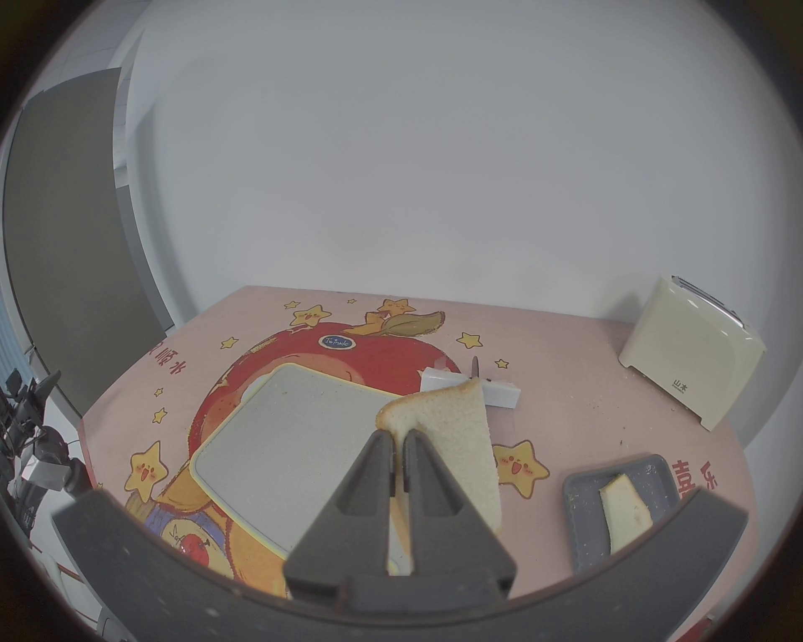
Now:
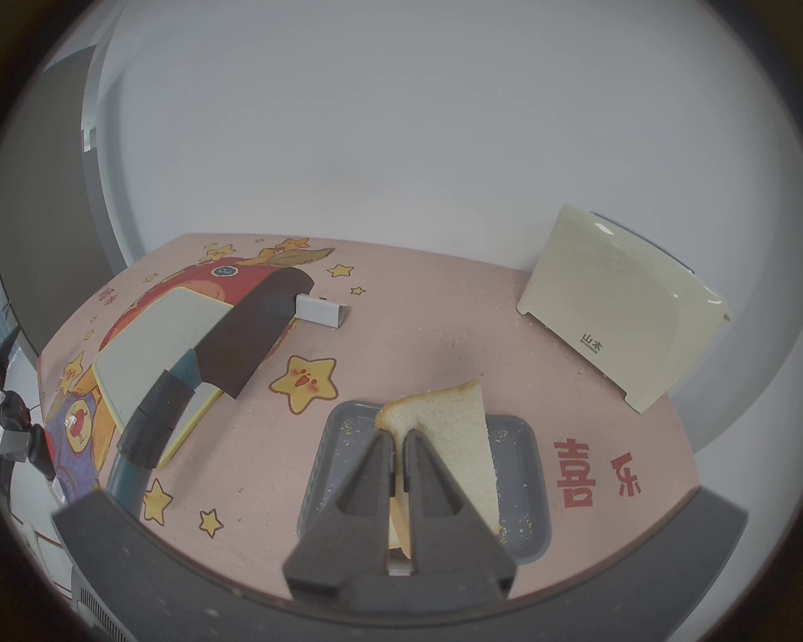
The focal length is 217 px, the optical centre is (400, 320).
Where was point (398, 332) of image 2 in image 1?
[559, 403]
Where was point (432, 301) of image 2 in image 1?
[564, 367]
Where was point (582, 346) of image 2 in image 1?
[673, 389]
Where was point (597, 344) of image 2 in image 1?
[684, 386]
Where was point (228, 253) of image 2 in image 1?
[323, 317]
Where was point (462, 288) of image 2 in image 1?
[575, 348]
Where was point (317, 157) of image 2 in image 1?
[422, 218]
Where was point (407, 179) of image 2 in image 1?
[515, 244]
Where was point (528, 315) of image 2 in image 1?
[631, 367]
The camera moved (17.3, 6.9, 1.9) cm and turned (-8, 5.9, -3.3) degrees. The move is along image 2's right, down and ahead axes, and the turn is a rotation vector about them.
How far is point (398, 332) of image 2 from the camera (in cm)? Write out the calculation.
Match in image 1: (559, 403)
Lens distortion: too large to triangulate
Depth by eye ~ 24.1 cm
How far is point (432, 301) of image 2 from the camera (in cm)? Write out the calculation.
Match in image 1: (564, 367)
Lens distortion: too large to triangulate
Depth by eye ~ 29.2 cm
